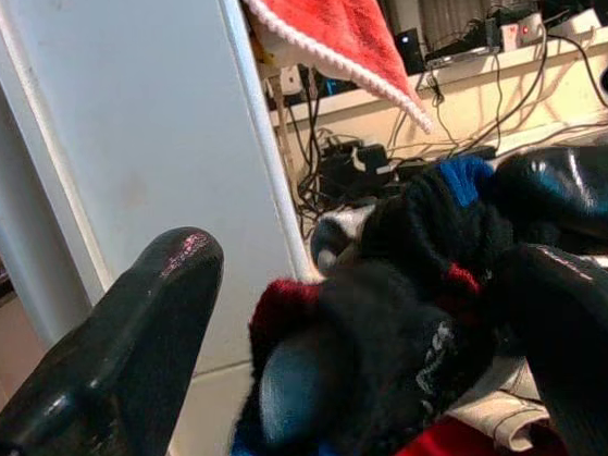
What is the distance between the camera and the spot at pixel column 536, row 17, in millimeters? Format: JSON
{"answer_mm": 947}
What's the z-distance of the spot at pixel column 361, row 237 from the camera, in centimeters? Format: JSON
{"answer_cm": 11.7}
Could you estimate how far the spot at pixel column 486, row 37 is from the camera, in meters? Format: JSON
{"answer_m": 1.001}
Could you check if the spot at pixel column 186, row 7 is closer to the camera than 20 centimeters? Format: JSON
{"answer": false}
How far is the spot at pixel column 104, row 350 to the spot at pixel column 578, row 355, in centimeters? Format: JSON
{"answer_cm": 7.5}
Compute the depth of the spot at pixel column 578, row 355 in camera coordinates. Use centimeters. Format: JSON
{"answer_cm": 7.4}
